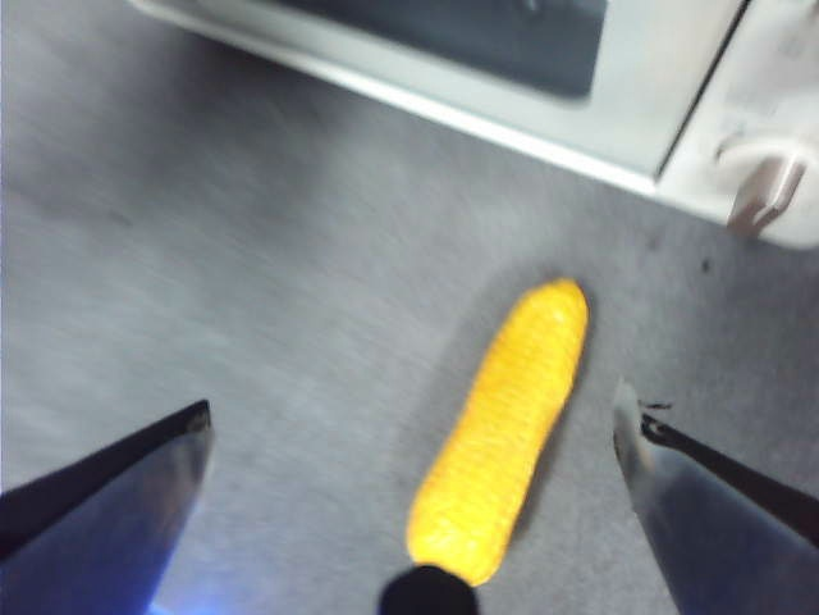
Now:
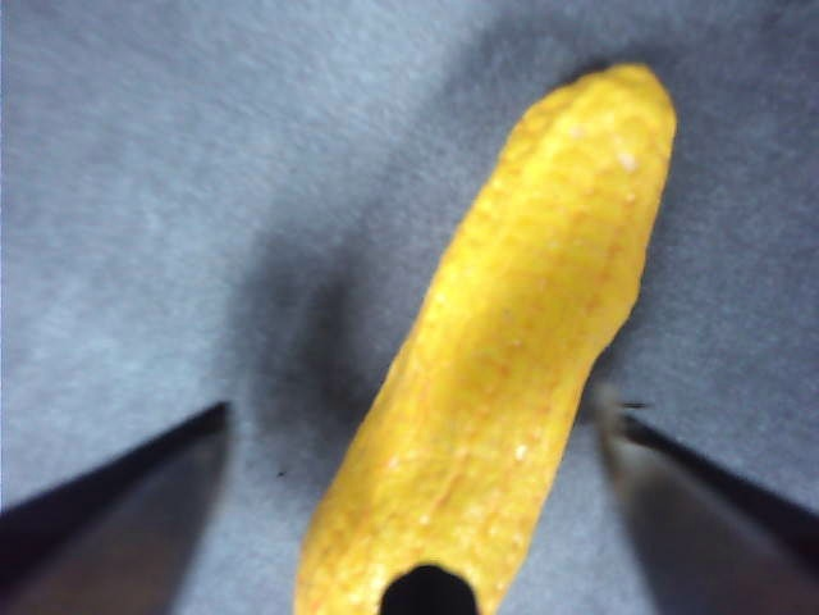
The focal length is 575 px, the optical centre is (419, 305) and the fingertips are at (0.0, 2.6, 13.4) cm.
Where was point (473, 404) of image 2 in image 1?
[493, 420]
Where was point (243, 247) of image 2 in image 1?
[385, 379]
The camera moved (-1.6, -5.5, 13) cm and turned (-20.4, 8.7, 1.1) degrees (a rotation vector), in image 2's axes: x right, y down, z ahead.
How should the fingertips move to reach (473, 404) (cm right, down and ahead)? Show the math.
Match in image 1: (493, 420)
Lens distortion: small
With the camera's turn undone = (493, 420) rotated by (20.4, -8.7, -1.1) degrees = (404, 212)
Parallax in y = 212 − 404 = -192 px
Pixels from centre = 212 − 305 = -93 px
Depth = (focal length × move down − pixels from centre × move ahead) ÷ parallax = (575 × (-5.5) − (-93) × 13) ÷ (-192) = (-3162.5 − (-1209)) ÷ (-192) = -1953.5 ÷ (-192) = 10.2 cm
Right of the camera = (x − centre x) × depth ÷ focal length = (473 − 419) × 10.2 ÷ 575 = 1.0 cm
Down from the camera = (y − centre y) × depth ÷ focal length = (404 − 305) × 10.2 ÷ 575 = 1.8 cm
Offset = (right, down, depth) − fingertips = (1.0, 1.8, 10.2) − (0.0, 2.6, 13.4) = (1.0, -0.8, -3.2) cm
Between the fingers? no
